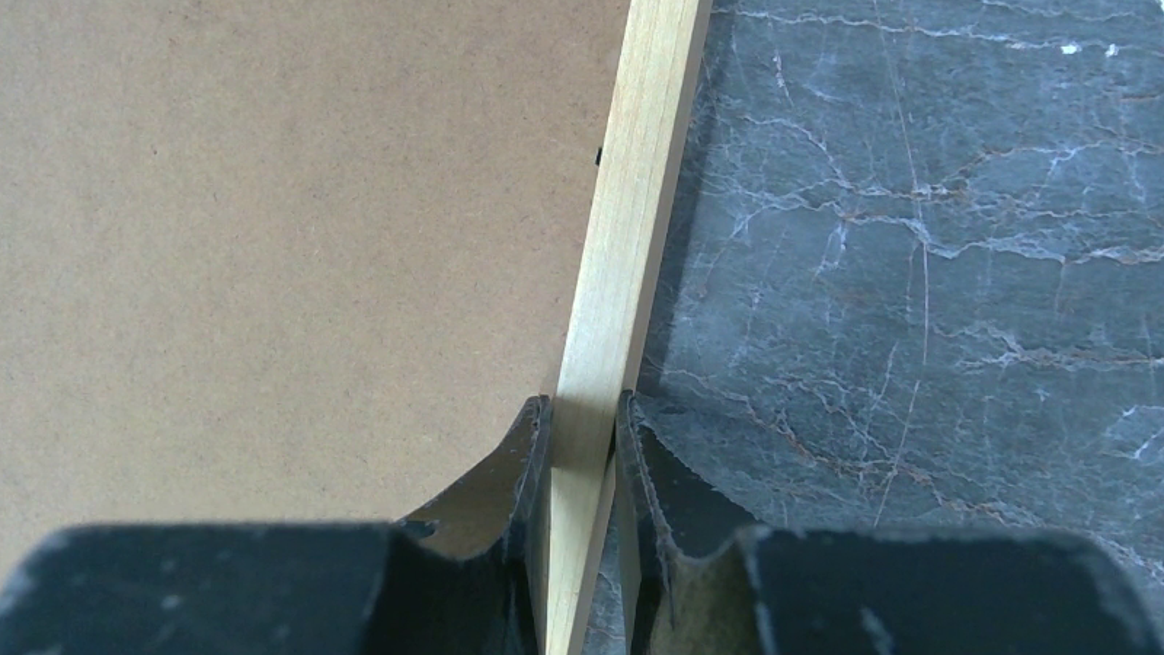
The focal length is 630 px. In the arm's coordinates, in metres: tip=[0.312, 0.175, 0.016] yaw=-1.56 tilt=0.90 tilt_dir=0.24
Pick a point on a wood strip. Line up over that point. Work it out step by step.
Wood strip: at (616, 329)
Going straight down, the gripper lands at: (586, 410)
Gap right in the picture ≈ 0.008 m
Gap up in the picture ≈ 0.020 m
Picture right, in the arm's axes = (cos(yaw), sin(yaw)) = (cos(-1.56), sin(-1.56)) = (0.011, -1.000)
Picture up, in the arm's axes = (-sin(yaw), cos(yaw)) = (1.000, 0.011)
Move = gap right × picture right + gap up × picture up = 0.008 × (0.011, -1.000) + 0.020 × (1.000, 0.011) = (0.020, -0.008) m
New position = tip + move = (0.312, 0.175) + (0.020, -0.008) = (0.332, 0.167) m
Length of the move = √(0.020² + (-0.008)²) = 0.022 m
Lined up before moving (within 0.02 m)? 0.022 ≥ 0.02, so no
